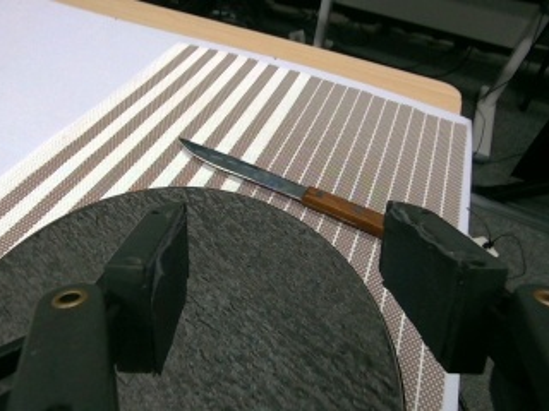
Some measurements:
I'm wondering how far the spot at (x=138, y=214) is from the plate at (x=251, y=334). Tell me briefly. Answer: approx 9.6 centimeters
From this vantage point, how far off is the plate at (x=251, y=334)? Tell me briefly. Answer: The camera is 18.7 centimeters from the plate at (x=251, y=334).
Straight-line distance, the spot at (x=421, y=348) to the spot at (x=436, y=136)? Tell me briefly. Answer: 19.6 centimeters
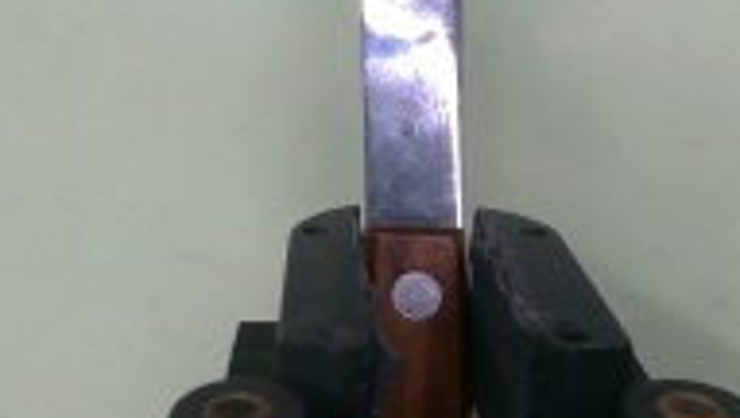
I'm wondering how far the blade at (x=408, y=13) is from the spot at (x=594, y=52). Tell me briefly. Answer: approx 6.7 centimeters
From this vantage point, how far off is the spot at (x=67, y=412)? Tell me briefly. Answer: The camera is 14.7 centimeters from the spot at (x=67, y=412).
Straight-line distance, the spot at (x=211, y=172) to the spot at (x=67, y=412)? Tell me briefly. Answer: 5.1 centimeters
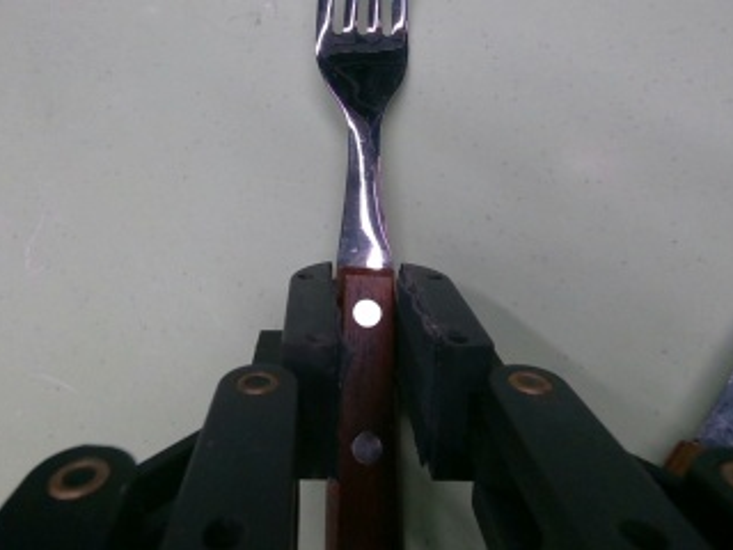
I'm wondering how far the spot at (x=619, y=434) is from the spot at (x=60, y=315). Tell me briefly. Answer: approx 13.8 centimeters
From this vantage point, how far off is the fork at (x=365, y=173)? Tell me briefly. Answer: The camera is 12.2 centimeters from the fork at (x=365, y=173).
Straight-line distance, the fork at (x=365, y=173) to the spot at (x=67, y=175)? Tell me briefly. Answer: 9.1 centimeters
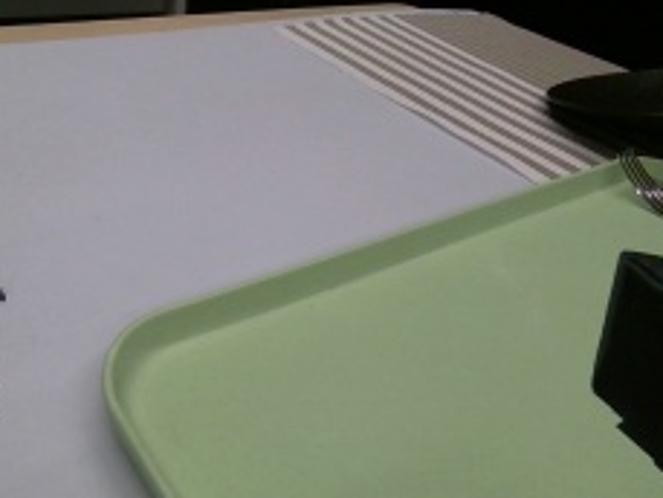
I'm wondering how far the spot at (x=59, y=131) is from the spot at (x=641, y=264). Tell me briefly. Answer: approx 31.5 centimeters
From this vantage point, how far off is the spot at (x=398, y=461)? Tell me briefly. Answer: The camera is 20.0 centimeters from the spot at (x=398, y=461).
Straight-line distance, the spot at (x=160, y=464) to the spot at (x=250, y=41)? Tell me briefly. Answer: 39.9 centimeters
